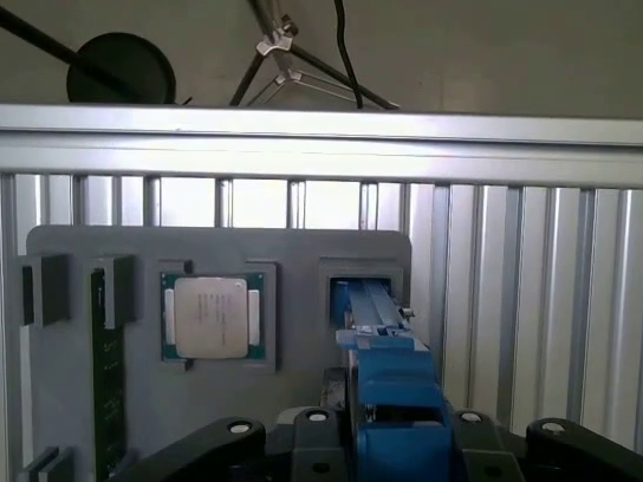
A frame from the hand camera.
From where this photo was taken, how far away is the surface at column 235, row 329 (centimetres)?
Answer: approximately 23.9 centimetres
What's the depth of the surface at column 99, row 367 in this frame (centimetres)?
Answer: approximately 23.6 centimetres
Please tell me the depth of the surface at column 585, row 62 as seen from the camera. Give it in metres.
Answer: approximately 1.027 metres
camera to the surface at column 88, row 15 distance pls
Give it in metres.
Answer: approximately 1.044 metres
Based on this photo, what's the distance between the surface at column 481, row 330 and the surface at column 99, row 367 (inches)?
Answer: approximately 7.9 inches
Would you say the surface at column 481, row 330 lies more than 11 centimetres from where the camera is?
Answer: yep
